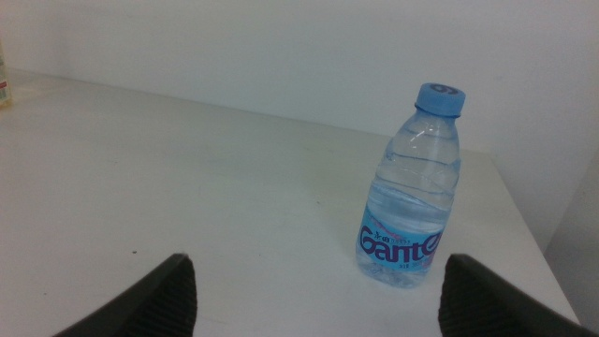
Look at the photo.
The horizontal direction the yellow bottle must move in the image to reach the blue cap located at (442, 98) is right.
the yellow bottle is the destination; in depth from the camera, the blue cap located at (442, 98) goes farther
